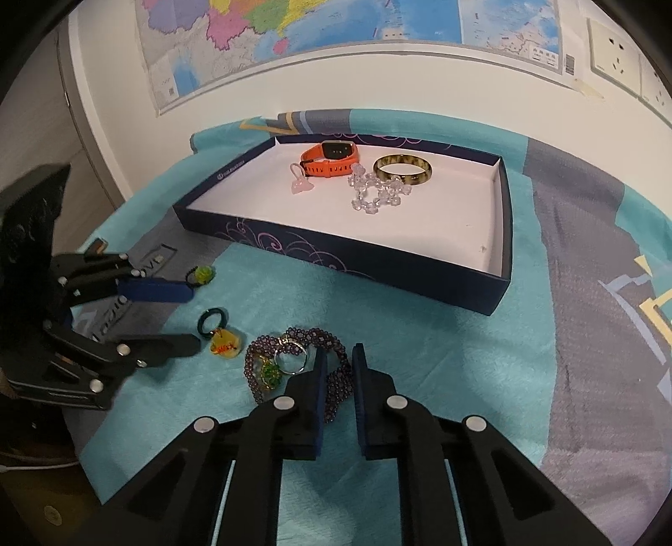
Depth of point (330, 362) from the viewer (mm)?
It's 128 millimeters away.

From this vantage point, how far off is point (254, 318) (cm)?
15.6 centimeters, roughly.

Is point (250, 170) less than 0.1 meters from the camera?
no

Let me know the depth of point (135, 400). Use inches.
It's 4.9 inches away.

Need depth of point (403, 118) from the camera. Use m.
Point (403, 118) sits about 0.290 meters away.

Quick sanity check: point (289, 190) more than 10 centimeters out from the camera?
yes

